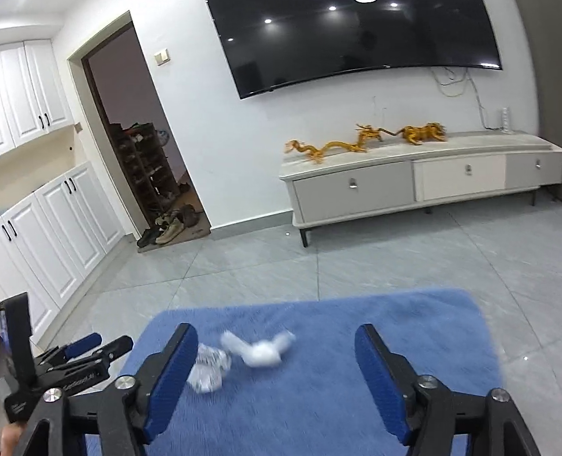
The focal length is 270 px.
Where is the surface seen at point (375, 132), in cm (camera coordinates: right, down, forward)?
(48.3, -50.4, 128.2)

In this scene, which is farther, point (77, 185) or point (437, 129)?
point (77, 185)

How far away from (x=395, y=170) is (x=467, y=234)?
19.63 inches

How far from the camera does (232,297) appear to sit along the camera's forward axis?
123.6 centimetres

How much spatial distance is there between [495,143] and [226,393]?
1616mm

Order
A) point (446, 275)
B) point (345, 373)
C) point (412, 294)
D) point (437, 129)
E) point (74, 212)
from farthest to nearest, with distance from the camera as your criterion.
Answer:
1. point (74, 212)
2. point (437, 129)
3. point (446, 275)
4. point (412, 294)
5. point (345, 373)

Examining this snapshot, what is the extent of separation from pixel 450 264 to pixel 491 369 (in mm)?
939

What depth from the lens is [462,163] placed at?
1125 millimetres

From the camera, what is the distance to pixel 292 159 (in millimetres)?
1452

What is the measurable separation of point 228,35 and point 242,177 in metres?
0.843

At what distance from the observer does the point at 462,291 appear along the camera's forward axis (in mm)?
331

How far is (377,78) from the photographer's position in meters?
1.229

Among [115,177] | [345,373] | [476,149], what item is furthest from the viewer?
[115,177]

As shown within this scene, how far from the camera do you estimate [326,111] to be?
135.3cm

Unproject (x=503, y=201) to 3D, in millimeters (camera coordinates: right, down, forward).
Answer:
(1400, -214, 1280)

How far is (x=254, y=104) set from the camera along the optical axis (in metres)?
1.366

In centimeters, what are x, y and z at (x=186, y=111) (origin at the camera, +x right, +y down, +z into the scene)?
(-54.2, -68.8, 141.1)

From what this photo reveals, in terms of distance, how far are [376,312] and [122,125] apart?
3068 millimetres

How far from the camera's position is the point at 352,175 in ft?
4.026

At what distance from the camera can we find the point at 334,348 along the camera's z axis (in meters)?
0.325

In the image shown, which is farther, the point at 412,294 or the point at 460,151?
the point at 460,151

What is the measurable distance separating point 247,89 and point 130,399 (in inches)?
56.36

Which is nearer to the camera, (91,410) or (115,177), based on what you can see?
(91,410)
